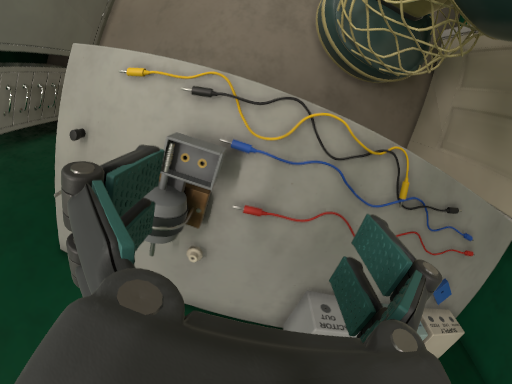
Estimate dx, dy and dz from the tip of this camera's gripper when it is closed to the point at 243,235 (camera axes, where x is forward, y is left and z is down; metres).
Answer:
(0.264, 0.021, 0.054)

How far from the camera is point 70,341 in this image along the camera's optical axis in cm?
2.1

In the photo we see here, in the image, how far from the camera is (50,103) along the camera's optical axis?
834 millimetres

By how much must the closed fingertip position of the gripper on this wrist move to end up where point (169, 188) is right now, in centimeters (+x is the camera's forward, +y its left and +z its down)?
(17.5, 11.4, -2.2)

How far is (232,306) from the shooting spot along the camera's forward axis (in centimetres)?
45.6

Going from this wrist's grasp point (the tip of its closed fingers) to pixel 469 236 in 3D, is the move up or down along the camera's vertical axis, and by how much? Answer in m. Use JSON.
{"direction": "down", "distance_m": 0.082}

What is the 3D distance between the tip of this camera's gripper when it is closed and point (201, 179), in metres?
0.193

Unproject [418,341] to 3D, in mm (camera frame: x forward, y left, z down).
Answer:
(41, -39, 36)

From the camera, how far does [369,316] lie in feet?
0.308

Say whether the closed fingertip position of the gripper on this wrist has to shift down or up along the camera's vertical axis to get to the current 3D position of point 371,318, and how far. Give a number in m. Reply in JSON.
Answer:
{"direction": "down", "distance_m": 0.046}

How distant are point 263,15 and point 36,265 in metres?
1.269

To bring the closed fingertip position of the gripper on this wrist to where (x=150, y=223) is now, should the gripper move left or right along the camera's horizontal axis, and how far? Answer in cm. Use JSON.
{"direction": "left", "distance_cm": 5.9}

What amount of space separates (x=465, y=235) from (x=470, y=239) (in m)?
0.025

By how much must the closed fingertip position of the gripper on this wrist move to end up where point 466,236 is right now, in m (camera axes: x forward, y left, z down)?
(0.256, -0.466, 0.081)

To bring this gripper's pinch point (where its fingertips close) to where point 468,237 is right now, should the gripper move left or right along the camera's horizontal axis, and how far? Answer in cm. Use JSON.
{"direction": "right", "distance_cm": 47.3}

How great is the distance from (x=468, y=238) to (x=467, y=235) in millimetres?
11

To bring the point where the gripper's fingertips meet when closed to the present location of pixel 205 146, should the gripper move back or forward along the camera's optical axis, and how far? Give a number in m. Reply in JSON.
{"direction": "forward", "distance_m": 0.154}

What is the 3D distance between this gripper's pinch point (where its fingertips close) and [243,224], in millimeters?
259

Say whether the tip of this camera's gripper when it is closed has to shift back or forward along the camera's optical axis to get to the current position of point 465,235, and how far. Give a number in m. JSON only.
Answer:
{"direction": "forward", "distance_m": 0.256}

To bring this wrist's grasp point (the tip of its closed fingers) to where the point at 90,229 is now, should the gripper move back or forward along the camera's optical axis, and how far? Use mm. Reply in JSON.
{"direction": "back", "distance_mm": 78}
